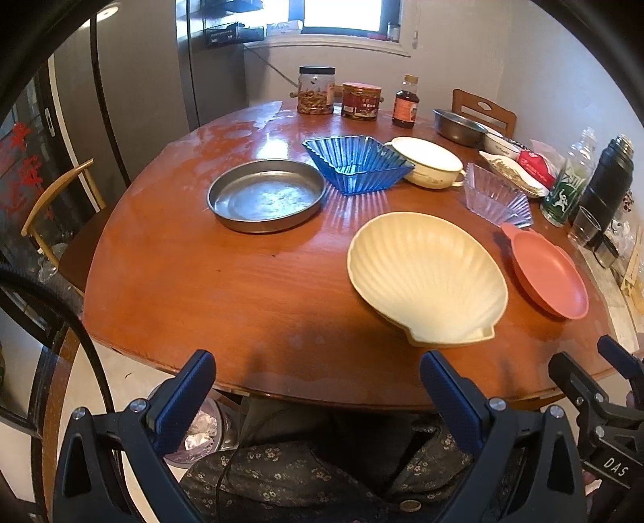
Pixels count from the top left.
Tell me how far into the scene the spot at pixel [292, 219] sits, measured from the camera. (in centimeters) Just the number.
23.6

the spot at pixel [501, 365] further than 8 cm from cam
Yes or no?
yes

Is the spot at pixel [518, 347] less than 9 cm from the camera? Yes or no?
no

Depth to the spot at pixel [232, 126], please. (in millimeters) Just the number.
478

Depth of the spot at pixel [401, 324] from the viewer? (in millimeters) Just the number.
160

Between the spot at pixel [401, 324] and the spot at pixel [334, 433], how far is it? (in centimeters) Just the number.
22.2

